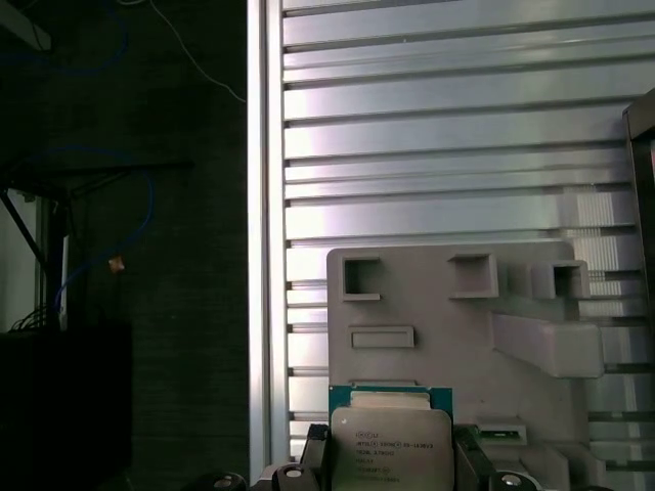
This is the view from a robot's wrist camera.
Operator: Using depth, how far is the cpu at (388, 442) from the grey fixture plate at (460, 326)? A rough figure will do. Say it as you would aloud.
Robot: Two hundred forty-two millimetres.
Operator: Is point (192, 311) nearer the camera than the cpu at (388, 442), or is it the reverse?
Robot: The cpu at (388, 442).
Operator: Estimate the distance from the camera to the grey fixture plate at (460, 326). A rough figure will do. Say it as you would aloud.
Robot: Three hundred sixty-five millimetres.
